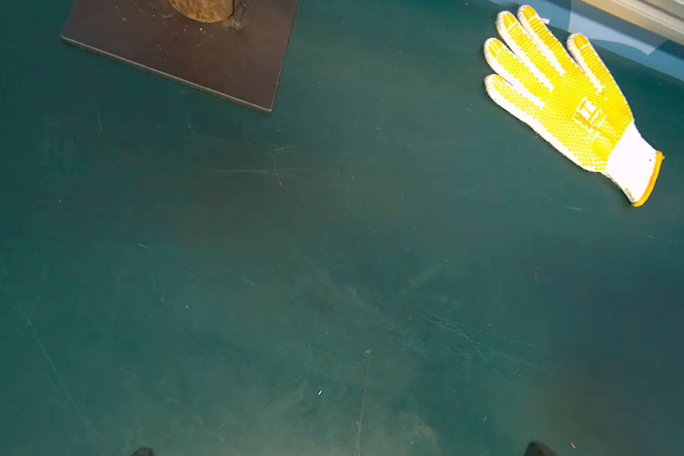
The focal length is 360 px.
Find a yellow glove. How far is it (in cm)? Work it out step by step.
Location: (559, 91)
Edges: (504, 42), (661, 162)
Apparent span = √((661 - 504)² + (162 - 42)²) = 198 px
Actual span ≈ 20.3 cm
Depth = focal length · actual span / apparent span = 360 · 20.3 / 198 = 36.9 cm
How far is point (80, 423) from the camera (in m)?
0.208
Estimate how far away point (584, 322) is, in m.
0.328
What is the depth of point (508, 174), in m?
0.337
